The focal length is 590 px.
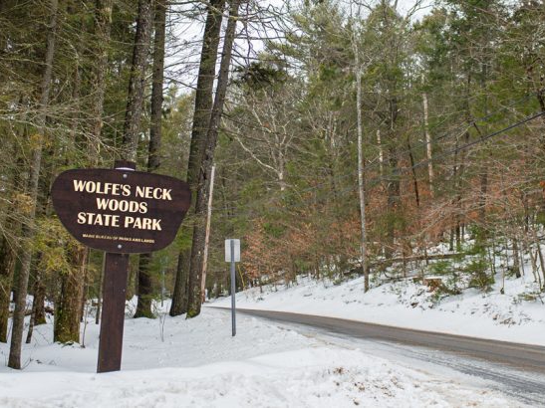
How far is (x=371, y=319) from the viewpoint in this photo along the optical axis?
20.9 metres

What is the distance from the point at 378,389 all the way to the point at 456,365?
2915 millimetres

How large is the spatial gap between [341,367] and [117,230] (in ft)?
9.78

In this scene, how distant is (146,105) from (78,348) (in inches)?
320

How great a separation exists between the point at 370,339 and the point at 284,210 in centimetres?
1978

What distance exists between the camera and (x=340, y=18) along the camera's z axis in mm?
24173

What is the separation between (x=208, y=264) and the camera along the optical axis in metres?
41.7

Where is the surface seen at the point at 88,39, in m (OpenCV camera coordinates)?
(-3.56, -3.20, 11.63)

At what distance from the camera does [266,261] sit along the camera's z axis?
1478 inches

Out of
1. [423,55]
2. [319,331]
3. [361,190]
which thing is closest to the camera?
[319,331]

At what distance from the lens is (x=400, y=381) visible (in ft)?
22.2

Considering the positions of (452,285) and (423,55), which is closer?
(452,285)

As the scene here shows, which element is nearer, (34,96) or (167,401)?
(167,401)

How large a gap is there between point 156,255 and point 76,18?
1343 centimetres

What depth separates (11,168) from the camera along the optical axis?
9884 mm

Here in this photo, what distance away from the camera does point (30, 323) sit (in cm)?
1427

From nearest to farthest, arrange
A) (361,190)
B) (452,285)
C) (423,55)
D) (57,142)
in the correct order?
1. (57,142)
2. (452,285)
3. (361,190)
4. (423,55)

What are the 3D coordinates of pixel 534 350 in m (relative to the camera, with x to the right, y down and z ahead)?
(4.98, 2.79, 10.97)

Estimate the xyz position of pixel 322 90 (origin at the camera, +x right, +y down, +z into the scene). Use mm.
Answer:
(2313, -5257, 27076)

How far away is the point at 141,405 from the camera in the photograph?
480 centimetres

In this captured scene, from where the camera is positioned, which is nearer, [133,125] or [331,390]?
[331,390]

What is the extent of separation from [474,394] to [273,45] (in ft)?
25.0

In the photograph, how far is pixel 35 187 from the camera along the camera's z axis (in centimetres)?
1000
